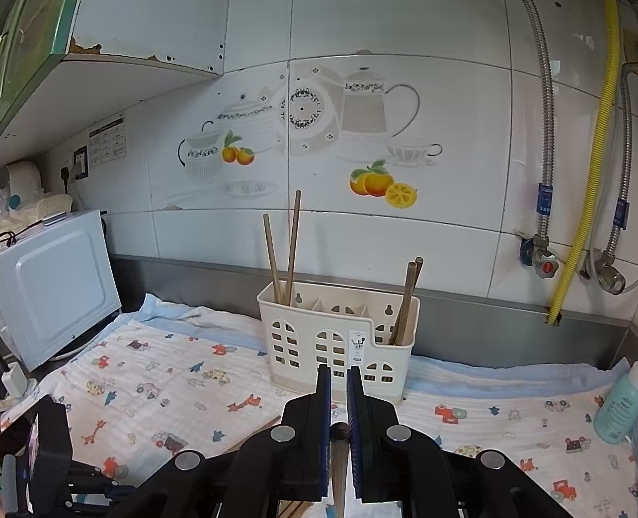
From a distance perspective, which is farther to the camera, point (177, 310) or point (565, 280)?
point (177, 310)

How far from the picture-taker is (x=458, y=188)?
0.40 m

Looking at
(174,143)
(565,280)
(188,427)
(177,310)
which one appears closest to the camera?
(188,427)

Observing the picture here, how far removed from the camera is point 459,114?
0.36 m

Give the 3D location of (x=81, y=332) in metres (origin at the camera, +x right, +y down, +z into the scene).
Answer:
(-0.525, 0.138, 0.507)

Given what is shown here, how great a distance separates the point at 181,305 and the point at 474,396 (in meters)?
0.57

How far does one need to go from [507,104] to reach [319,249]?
37.3 centimetres

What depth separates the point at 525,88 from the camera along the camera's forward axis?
0.31m

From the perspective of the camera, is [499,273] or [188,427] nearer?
[188,427]

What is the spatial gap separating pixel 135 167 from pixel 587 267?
2.877ft

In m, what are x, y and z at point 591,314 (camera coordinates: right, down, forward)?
(0.464, 0.076, 0.362)

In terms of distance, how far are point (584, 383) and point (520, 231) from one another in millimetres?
293

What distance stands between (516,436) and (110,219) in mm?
939

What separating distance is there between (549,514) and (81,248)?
28.76 inches

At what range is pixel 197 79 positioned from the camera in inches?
17.36

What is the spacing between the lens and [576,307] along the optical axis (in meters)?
0.37

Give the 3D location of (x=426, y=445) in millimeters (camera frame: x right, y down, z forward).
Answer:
(28, 49, 66)

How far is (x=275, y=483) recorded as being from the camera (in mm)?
57

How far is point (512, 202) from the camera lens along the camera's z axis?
37.5 cm

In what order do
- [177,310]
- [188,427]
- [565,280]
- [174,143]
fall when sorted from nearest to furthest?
1. [188,427]
2. [565,280]
3. [174,143]
4. [177,310]

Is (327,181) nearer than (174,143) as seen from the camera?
Yes

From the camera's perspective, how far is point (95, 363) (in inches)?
17.16

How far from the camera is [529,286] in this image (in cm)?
39.9
